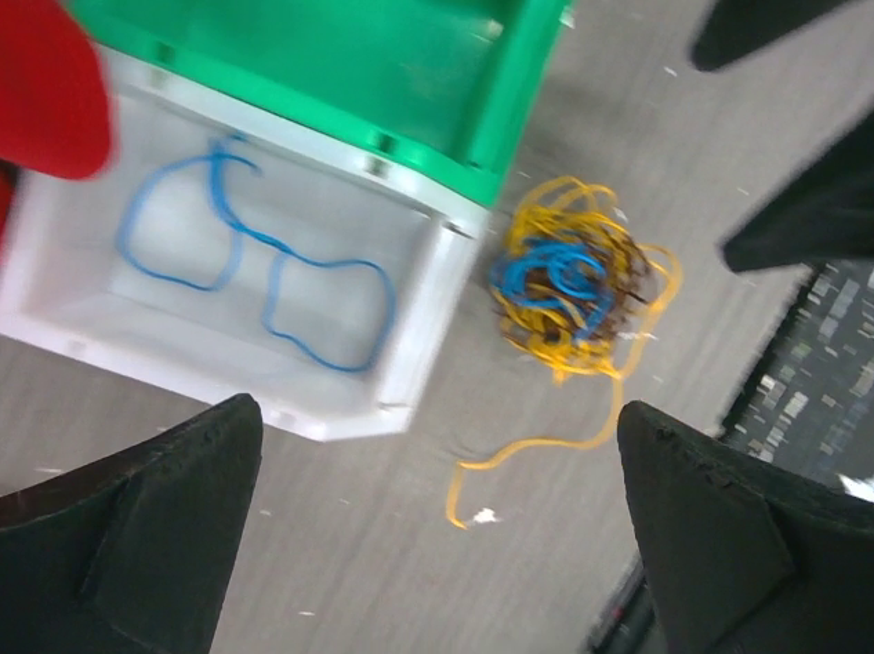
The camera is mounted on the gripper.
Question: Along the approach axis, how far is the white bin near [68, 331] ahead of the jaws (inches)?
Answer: 2.9

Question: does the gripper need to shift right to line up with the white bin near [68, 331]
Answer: no

